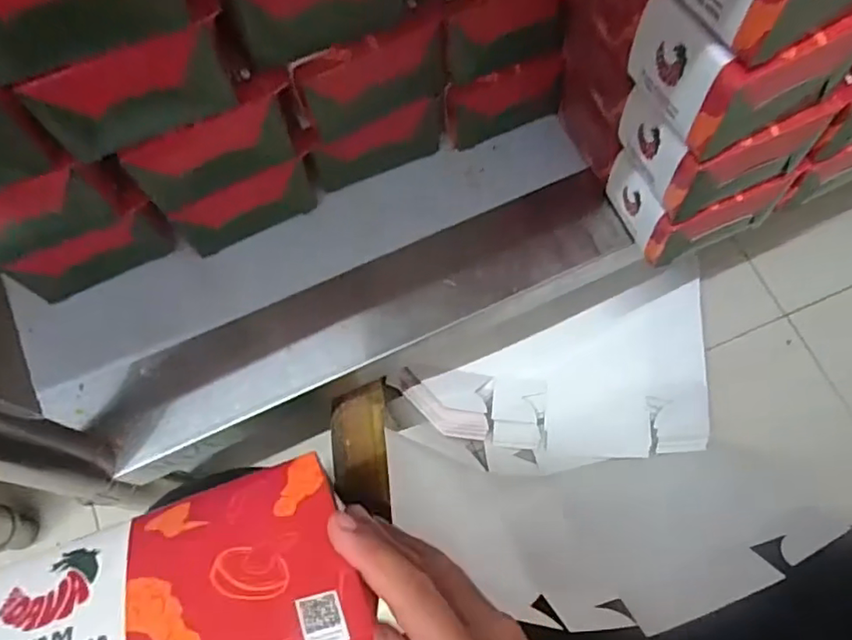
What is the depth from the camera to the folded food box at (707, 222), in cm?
48.3
